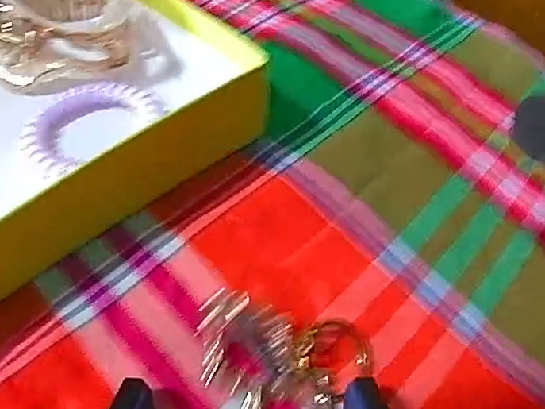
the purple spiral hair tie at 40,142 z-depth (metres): 0.16
